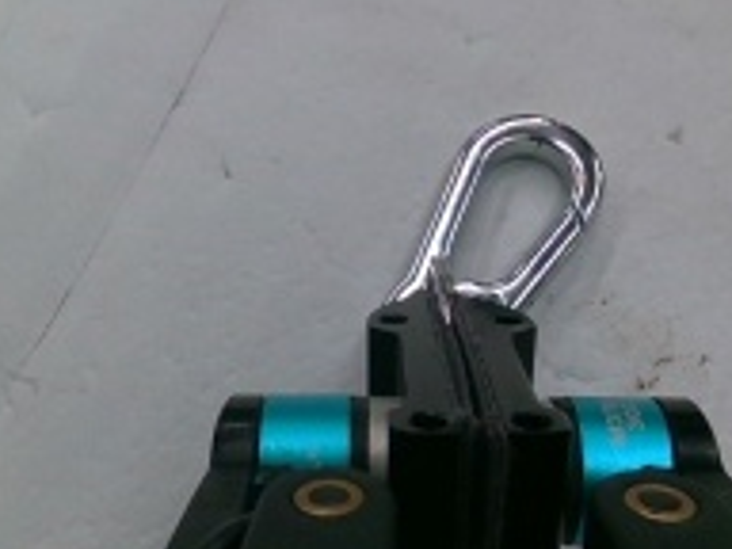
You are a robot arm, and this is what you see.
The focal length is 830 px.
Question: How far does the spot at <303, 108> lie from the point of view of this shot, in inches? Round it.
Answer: It's about 6 in away.

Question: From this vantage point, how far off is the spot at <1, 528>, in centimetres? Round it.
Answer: I'd say 12 cm.

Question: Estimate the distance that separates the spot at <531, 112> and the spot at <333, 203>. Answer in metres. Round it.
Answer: About 0.04 m, straight-line.

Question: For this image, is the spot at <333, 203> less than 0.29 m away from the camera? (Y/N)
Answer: Y

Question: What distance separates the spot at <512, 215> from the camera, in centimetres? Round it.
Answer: I'd say 13 cm.

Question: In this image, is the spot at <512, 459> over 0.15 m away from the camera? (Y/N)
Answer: N

